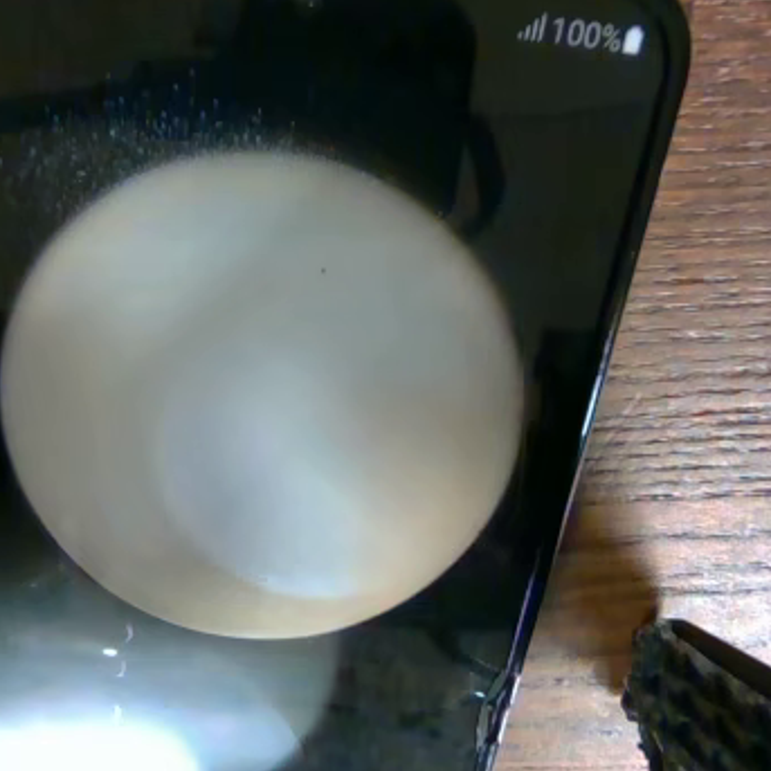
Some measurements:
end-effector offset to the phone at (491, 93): right 19 mm, up 67 mm, forward 9 mm
